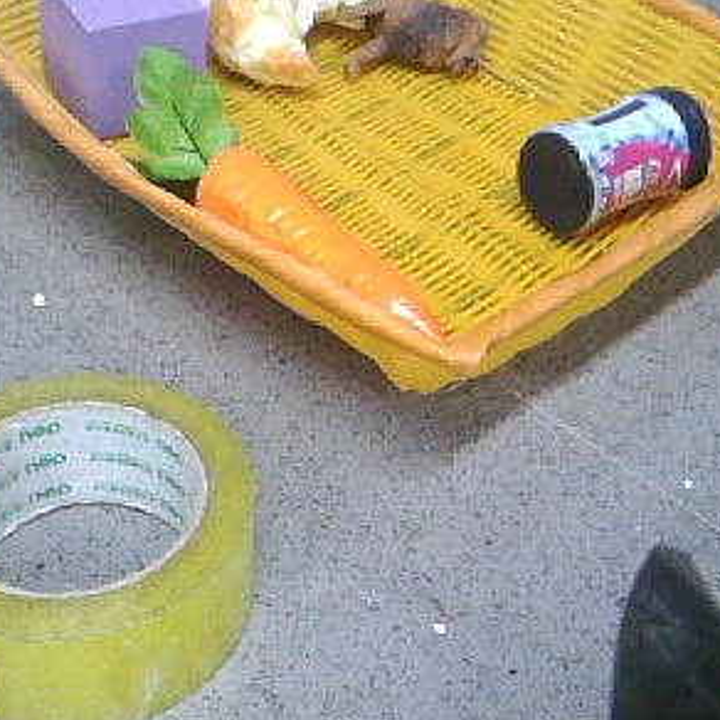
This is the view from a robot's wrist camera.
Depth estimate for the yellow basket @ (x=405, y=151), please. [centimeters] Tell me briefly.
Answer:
Looks like 59.5 cm.
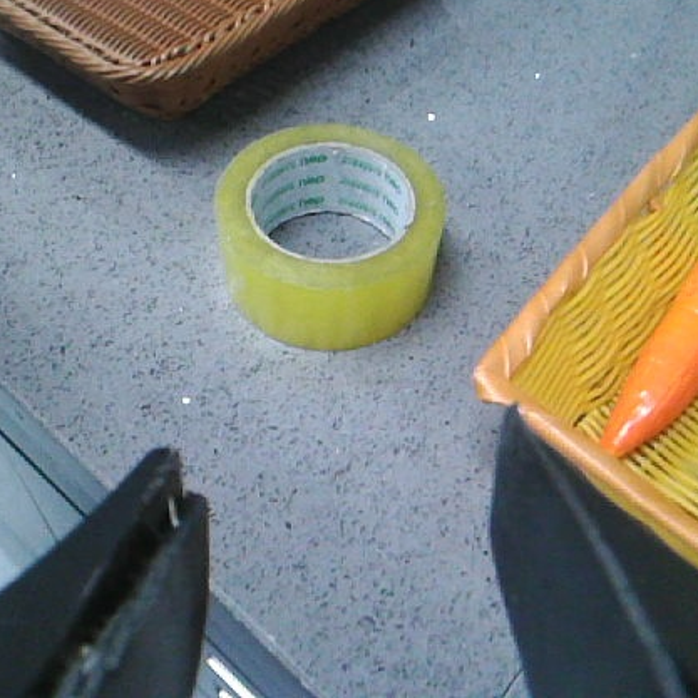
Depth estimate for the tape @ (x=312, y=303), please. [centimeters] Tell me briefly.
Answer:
Looks like 37.0 cm.
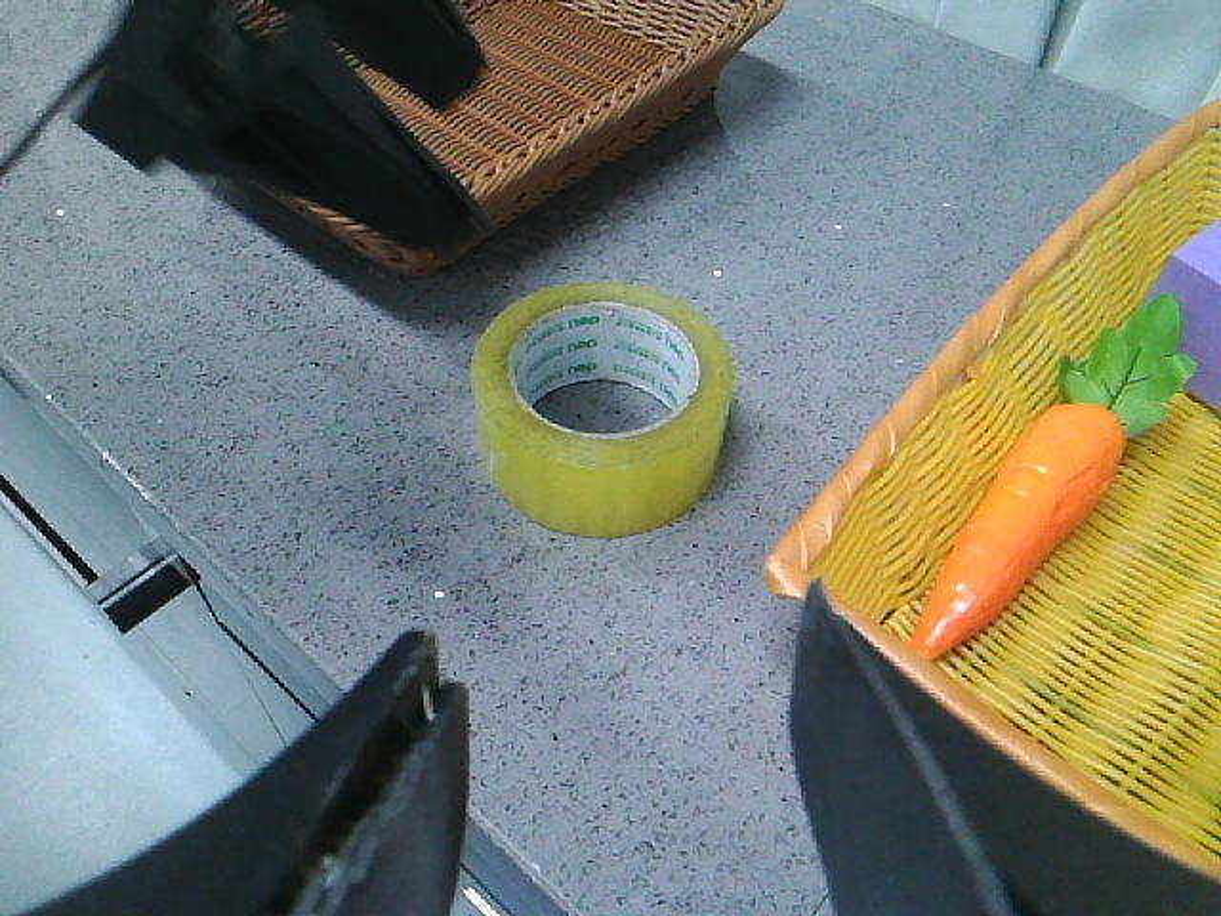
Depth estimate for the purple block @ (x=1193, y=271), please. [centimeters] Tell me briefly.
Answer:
Looks like 41.2 cm.
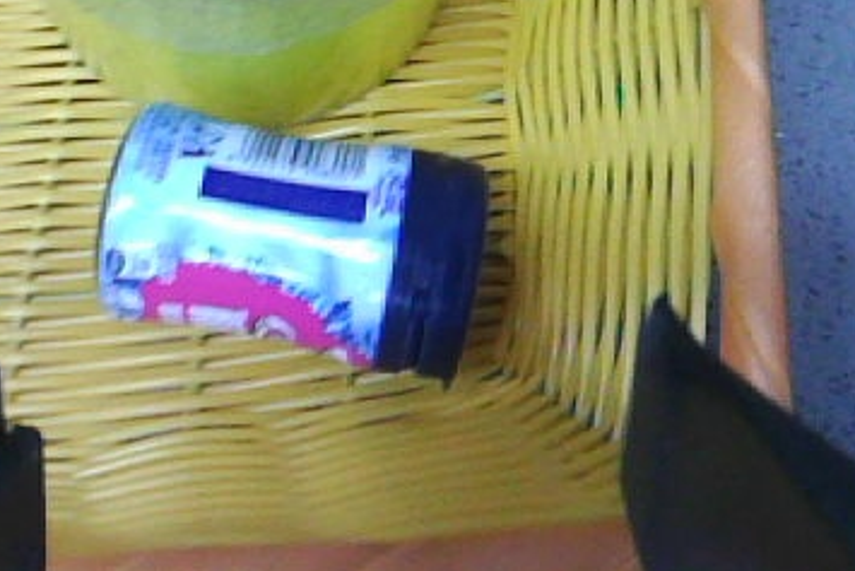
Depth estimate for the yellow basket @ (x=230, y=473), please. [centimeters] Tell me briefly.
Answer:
Looks like 24.1 cm.
